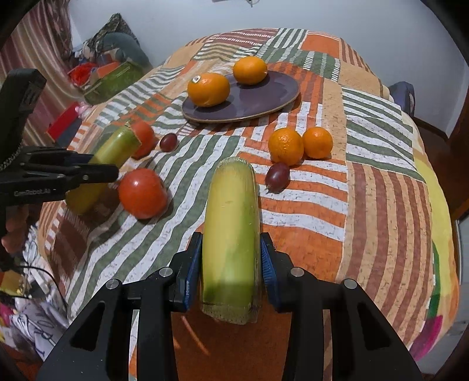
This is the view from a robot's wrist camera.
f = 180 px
**A graduated filter darkens the photo progressively toward its bottom edge. Which of the dark round fruit at x=277, y=178 or the small orange at x=209, y=89 gets darkened more?**
the dark round fruit

**If the dark round fruit at x=277, y=178 is ranked as more distant from the camera than the small orange at x=209, y=89, is that ranking correct or wrong?**
wrong

**Which of the dark round fruit at x=277, y=178 or the small orange at x=209, y=89 would a compact lightbox less easily hold for photographing?**
the small orange

**If someone wrote a plus sign in front of their answer for the length of the small orange at x=209, y=89 minus the length of the dark round fruit at x=277, y=178, did they err?**
no

**If objects in the photo were listed from top to bottom, which of the small orange at x=209, y=89 or the dark round fruit at x=277, y=178 would come earlier?**
the small orange

